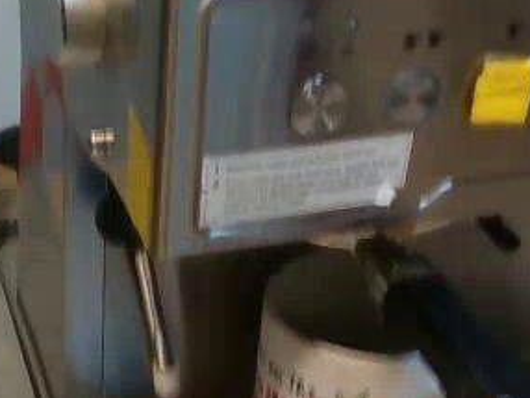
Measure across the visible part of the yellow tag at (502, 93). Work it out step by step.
Actual size ≈ 2.3 cm
Opposite edges: (501, 126), (504, 55)
Size in pixels = sqrt((504 - 501)^2 + (126 - 55)^2) = 71 px
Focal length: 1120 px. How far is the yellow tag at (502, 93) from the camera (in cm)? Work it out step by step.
Depth = focal length * actual size / size in pixels = 1120 * 2.3 / 71 = 36.3 cm
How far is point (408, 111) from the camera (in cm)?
34.5
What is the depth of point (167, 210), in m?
0.340
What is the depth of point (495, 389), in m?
0.342
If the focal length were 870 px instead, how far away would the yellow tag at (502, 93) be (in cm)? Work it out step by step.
Depth = focal length * actual size / size in pixels = 870 * 2.3 / 71 = 28.2 cm
